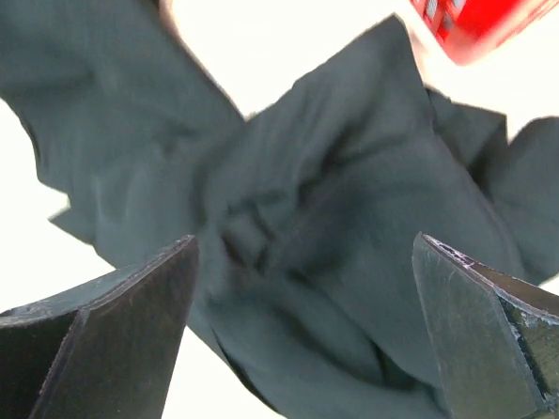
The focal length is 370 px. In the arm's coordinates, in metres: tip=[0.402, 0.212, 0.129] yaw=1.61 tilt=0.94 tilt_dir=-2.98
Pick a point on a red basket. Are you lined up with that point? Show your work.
Red basket: pixel (473, 7)
Where the gripper would land, going straight down: (328, 234)
Error right in the picture ≈ 0.074 m
Error up in the picture ≈ 0.107 m
Picture right, in the arm's axes = (cos(yaw), sin(yaw)) = (cos(1.61), sin(1.61)) = (-0.039, 0.999)
Picture up, in the arm's axes = (-sin(yaw), cos(yaw)) = (-0.999, -0.039)
Move = error right × picture right + error up × picture up = 0.074 × (-0.039, 0.999) + 0.107 × (-0.999, -0.039) = (-0.110, 0.070) m
Goal = tip + move = (0.402, 0.212) + (-0.110, 0.070) = (0.292, 0.282) m
Distance to move = √((-0.110)² + 0.070²) = 0.130 m
Lined up (within 0.02 m)? 0.130 ≥ 0.02, so no
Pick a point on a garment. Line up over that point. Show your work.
Garment: pixel (305, 200)
Where the gripper would land, going straight down: (328, 234)
Error right in the picture ≈ -0.015 m
Error up in the picture ≈ 0.022 m
Picture right, in the arm's axes = (cos(yaw), sin(yaw)) = (cos(1.61), sin(1.61)) = (-0.039, 0.999)
Picture up, in the arm's axes = (-sin(yaw), cos(yaw)) = (-0.999, -0.039)
Move = error right × picture right + error up × picture up = -0.015 × (-0.039, 0.999) + 0.022 × (-0.999, -0.039) = (-0.021, -0.016) m
Goal = tip + move = (0.402, 0.212) + (-0.021, -0.016) = (0.381, 0.196) m
Distance to move = √((-0.021)² + (-0.016)²) = 0.026 m
Lined up already (within 0.02 m)? 0.026 ≥ 0.02, so no
